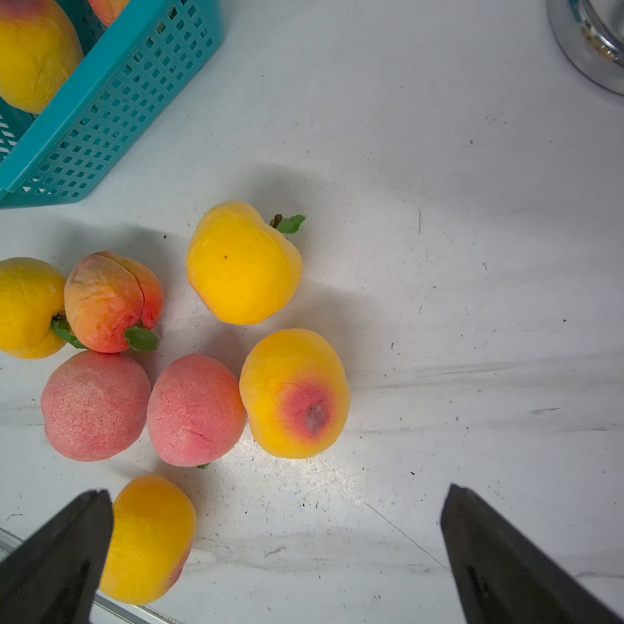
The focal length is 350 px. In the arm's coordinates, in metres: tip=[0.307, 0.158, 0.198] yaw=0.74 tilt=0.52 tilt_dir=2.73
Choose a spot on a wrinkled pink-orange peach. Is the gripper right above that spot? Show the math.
Wrinkled pink-orange peach: pixel (112, 287)
Going straight down, the gripper lands at: (319, 405)
Gap right in the picture ≈ -0.147 m
Gap up in the picture ≈ 0.067 m
Picture right, in the arm's axes = (cos(yaw), sin(yaw)) = (cos(0.74), sin(0.74)) = (0.738, 0.674)
Picture up, in the arm's axes = (-sin(yaw), cos(yaw)) = (-0.674, 0.738)
Move = gap right × picture right + gap up × picture up = -0.147 × (0.738, 0.674) + 0.067 × (-0.674, 0.738) = (-0.154, -0.050) m
Goal = tip + move = (0.307, 0.158) + (-0.154, -0.050) = (0.153, 0.108) m
Length of the move = √((-0.154)² + (-0.050)²) = 0.162 m
Lined up (within 0.02 m)? 0.162 ≥ 0.02, so no
